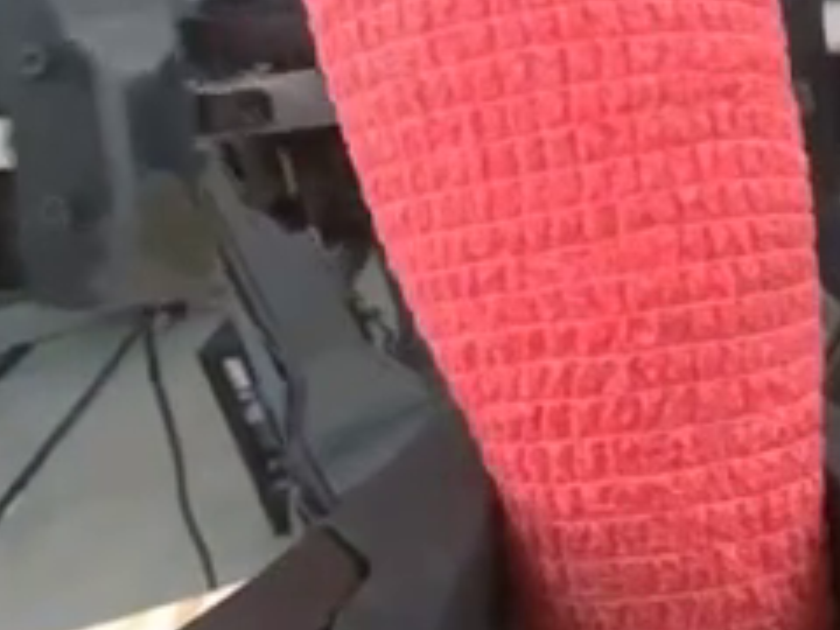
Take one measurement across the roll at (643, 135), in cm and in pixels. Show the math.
Physical span ≈ 3.2 cm
Endpoints: (367, 199), (793, 101)
Span in pixels = √((793 - 367)² + (199 - 101)²) = 437 px
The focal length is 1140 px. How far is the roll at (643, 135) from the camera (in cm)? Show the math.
Depth = focal length × physical span / span in pixels = 1140 × 3.2 / 437 = 8.3 cm
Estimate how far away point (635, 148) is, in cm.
7.8
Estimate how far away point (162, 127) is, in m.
0.19
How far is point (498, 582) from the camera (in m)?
0.08
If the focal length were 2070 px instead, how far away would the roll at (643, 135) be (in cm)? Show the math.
Depth = focal length × physical span / span in pixels = 2070 × 3.2 / 437 = 15.2 cm
